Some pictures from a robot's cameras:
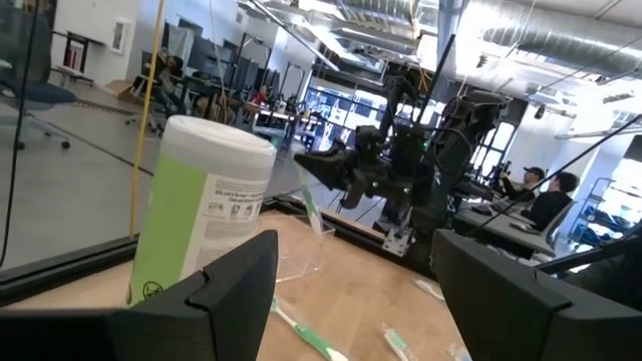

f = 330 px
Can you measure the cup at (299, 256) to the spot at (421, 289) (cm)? 25.4 cm
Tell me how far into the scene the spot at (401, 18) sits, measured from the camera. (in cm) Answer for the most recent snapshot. 445.2 cm
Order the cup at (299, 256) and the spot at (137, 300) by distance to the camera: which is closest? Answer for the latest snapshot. the spot at (137, 300)
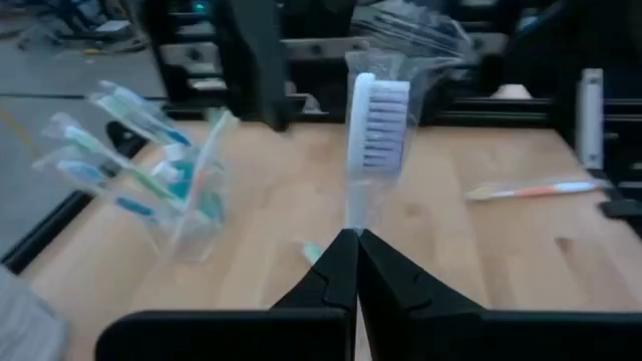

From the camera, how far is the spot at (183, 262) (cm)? 38.4 cm
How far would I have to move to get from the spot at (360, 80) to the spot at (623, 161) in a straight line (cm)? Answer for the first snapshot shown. 389.8 cm
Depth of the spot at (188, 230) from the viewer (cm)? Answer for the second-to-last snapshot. 28.1 cm
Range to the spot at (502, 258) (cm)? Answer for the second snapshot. 36.2 cm
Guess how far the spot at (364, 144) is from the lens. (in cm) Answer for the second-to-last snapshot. 51.5 cm
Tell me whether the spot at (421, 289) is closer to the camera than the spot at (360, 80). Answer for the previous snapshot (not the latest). yes
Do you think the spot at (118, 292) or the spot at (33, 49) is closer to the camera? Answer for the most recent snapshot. the spot at (118, 292)
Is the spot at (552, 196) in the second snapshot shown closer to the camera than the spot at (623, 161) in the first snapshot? yes
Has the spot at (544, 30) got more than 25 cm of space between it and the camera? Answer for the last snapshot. yes
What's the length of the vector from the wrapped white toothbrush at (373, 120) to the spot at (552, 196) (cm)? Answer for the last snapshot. 43.8 cm
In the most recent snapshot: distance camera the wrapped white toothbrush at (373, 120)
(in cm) 10.6 cm
